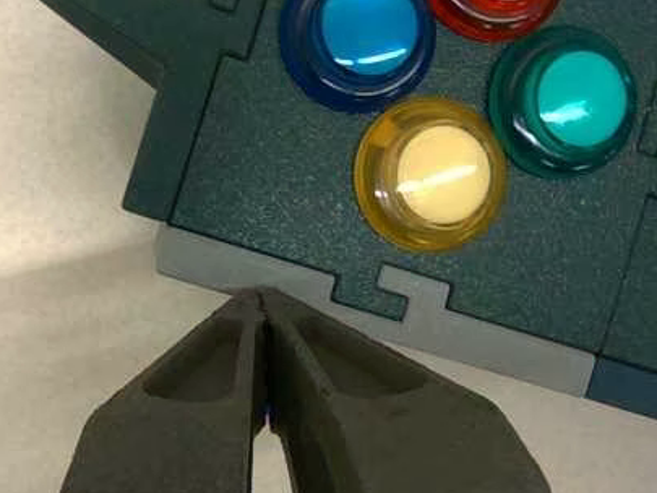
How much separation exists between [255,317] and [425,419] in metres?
0.043

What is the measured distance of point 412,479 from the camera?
0.076 m

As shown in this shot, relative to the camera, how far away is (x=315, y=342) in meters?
0.111

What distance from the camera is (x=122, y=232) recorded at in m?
0.220

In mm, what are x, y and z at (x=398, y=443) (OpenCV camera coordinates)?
(7, 22, 81)

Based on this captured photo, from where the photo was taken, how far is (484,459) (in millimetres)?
79

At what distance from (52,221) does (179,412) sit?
14.9cm

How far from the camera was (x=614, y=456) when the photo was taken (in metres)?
0.275

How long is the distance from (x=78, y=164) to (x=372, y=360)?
147mm

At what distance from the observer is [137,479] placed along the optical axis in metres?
0.072

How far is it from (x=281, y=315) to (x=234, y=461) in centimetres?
4.7

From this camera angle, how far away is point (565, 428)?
0.883ft

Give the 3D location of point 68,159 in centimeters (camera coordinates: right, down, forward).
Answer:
(-8.3, -2.8, 21.4)

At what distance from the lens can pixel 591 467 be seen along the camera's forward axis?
0.897 ft

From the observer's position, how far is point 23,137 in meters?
0.210

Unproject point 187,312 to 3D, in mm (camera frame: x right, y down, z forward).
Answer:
(-47, 21, 228)
